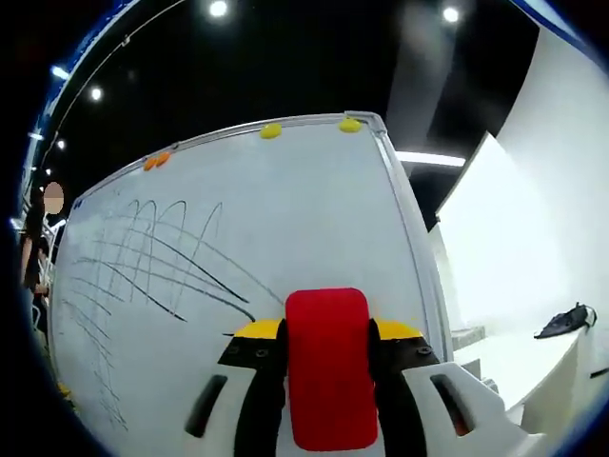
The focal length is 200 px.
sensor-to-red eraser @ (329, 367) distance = 8.7 cm
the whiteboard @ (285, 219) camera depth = 16.2 cm
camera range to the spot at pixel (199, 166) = 20.7 cm
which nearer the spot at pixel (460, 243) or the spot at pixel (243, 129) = the spot at pixel (243, 129)
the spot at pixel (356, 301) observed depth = 10.7 cm
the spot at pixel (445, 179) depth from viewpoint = 199.1 cm
